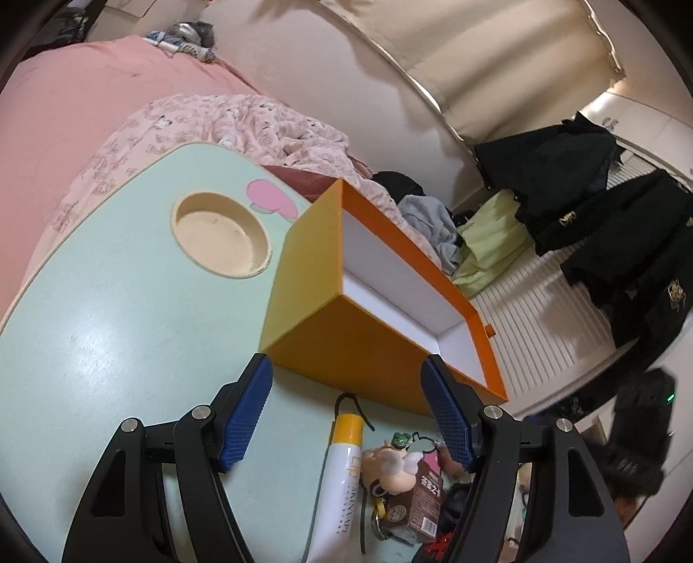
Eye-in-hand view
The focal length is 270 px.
Given 500 mm, is the green pillow located at x=494, y=243 nearer the camera than that?
A. No B. Yes
A
Compared with the rumpled floral quilt located at x=243, y=126, is the spot at x=466, y=280 farther from the camera?
A. Yes B. No
A
need distance the spot at x=466, y=280 to the green pillow located at x=494, y=243
A. 22 mm B. 46 mm C. 95 mm D. 196 mm
D
Which of the spot at x=302, y=318 or the spot at x=423, y=480 is the shorter distance from the camera?
A. the spot at x=302, y=318 B. the spot at x=423, y=480
A
Of the two, the spot at x=357, y=435 and the spot at x=553, y=237, which one is farther back?
A. the spot at x=553, y=237 B. the spot at x=357, y=435
A
